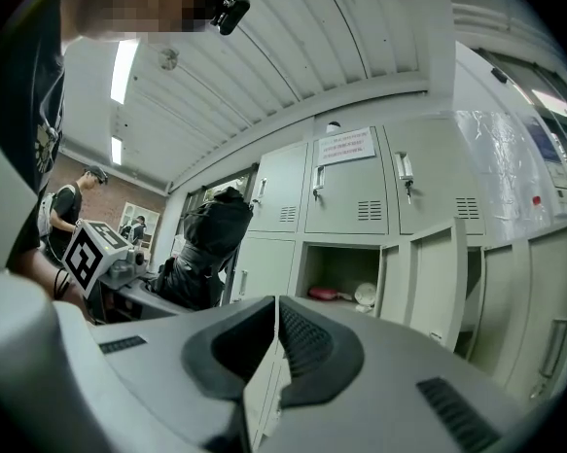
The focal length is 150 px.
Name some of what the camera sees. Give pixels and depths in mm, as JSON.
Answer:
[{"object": "umbrella", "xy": [210, 241], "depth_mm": 171}]

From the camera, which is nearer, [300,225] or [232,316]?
[232,316]

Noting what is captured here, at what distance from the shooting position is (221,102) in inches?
53.66

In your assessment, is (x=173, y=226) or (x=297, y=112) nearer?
(x=297, y=112)

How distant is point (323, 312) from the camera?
8.3 centimetres

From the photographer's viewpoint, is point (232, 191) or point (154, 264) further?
point (154, 264)

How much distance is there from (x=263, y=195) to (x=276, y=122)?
128.2 centimetres

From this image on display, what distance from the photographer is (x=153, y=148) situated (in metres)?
2.152

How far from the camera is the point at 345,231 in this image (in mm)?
430

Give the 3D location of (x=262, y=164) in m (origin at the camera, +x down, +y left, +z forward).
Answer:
(-0.343, 0.117, 0.769)

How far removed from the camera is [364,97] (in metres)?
0.965

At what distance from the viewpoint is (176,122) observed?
1622 millimetres

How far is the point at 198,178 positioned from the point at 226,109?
1833 millimetres

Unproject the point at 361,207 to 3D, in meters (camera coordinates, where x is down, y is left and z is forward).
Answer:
(-0.057, -0.238, 0.421)

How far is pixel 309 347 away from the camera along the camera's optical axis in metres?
0.070

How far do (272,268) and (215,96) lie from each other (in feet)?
6.530

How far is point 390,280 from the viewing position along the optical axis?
0.306 metres

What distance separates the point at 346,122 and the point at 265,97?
952 mm
